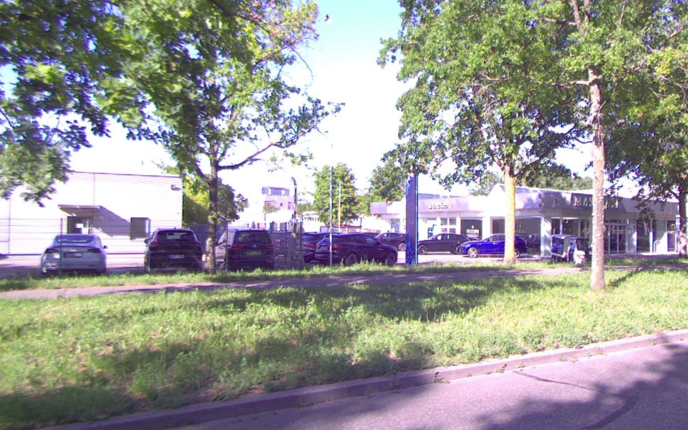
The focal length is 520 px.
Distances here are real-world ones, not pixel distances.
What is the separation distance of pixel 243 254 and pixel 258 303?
10901mm

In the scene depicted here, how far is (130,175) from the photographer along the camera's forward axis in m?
31.7

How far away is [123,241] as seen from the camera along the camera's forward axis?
31.5m

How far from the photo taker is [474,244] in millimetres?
37420

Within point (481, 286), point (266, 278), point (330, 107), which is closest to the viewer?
point (481, 286)

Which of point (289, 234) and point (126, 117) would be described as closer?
point (126, 117)

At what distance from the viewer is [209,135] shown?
4934mm

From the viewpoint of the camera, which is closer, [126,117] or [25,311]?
[126,117]

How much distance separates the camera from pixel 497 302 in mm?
9368

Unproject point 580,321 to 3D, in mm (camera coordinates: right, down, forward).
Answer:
(3431, 1486, 7330)

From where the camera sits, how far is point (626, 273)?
14010mm

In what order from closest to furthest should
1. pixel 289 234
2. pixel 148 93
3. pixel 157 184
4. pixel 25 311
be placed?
pixel 148 93 < pixel 25 311 < pixel 289 234 < pixel 157 184

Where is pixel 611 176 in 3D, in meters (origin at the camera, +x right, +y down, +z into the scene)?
(15.68, -2.19, 29.45)

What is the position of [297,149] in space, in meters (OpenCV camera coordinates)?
(-1.41, -1.97, 16.57)

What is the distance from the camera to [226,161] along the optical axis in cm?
1694

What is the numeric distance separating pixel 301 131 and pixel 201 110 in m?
13.2

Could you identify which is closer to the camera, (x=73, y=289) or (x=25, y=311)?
(x=25, y=311)

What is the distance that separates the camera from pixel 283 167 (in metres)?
16.8

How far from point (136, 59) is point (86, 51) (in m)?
0.59

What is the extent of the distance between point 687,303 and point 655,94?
15.0ft

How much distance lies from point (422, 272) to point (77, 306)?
885 centimetres

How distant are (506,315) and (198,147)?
5.25 metres

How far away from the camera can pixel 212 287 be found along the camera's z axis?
431 inches
